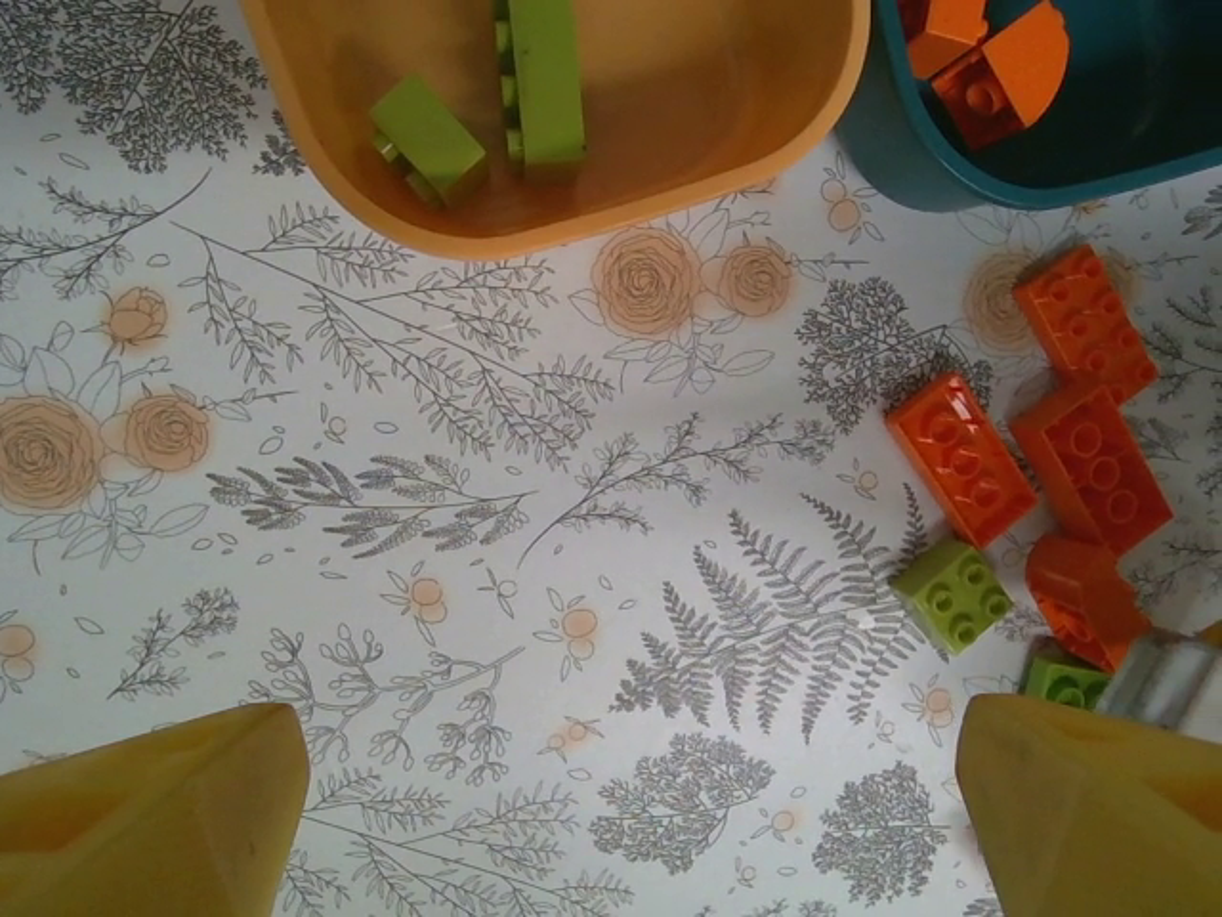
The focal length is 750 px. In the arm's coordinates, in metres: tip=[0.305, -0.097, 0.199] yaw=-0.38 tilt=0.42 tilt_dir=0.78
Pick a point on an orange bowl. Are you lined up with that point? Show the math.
Orange bowl: at (711, 94)
Spot straight below the gripper: (542, 519)
Offset right in the image ≈ 0.063 m
Offset up in the image ≈ 0.151 m
Image right, in the arm's axes = (cos(yaw), sin(yaw)) = (cos(-0.38), sin(-0.38)) = (0.929, -0.371)
Image up, in the arm's axes = (-sin(yaw), cos(yaw)) = (0.371, 0.929)
Move = offset right × image right + offset up × image up = 0.063 × (0.929, -0.371) + 0.151 × (0.371, 0.929) = (0.115, 0.117) m
New position = tip + move = (0.305, -0.097) + (0.115, 0.117) = (0.420, 0.020) m
Distance to move = √(0.115² + 0.117²) = 0.164 m
Lined up (within 0.02 m)? 0.164 ≥ 0.02, so no
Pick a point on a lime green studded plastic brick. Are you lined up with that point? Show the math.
Lime green studded plastic brick: at (951, 593)
Spot straight below the gripper: (542, 519)
Offset right in the image ≈ 0.152 m
Offset up in the image ≈ -0.032 m
Image right, in the arm's axes = (cos(yaw), sin(yaw)) = (cos(-0.38), sin(-0.38)) = (0.929, -0.371)
Image up, in the arm's axes = (-sin(yaw), cos(yaw)) = (0.371, 0.929)
Move = offset right × image right + offset up × image up = 0.152 × (0.929, -0.371) + (-0.032) × (0.371, 0.929) = (0.129, -0.086) m
New position = tip + move = (0.305, -0.097) + (0.129, -0.086) = (0.434, -0.183) m
Distance to move = √(0.129² + (-0.086)²) = 0.155 m
Lined up (within 0.02 m)? 0.155 ≥ 0.02, so no
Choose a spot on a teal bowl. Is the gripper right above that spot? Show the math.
Teal bowl: at (1131, 123)
Spot straight below the gripper: (542, 519)
Offset right in the image ≈ 0.231 m
Offset up in the image ≈ 0.147 m
Image right, in the arm's axes = (cos(yaw), sin(yaw)) = (cos(-0.38), sin(-0.38)) = (0.929, -0.371)
Image up, in the arm's axes = (-sin(yaw), cos(yaw)) = (0.371, 0.929)
Move = offset right × image right + offset up × image up = 0.231 × (0.929, -0.371) + 0.147 × (0.371, 0.929) = (0.269, 0.051) m
New position = tip + move = (0.305, -0.097) + (0.269, 0.051) = (0.574, -0.046) m
Distance to move = √(0.269² + 0.051²) = 0.274 m
Lined up (within 0.02 m)? 0.274 ≥ 0.02, so no
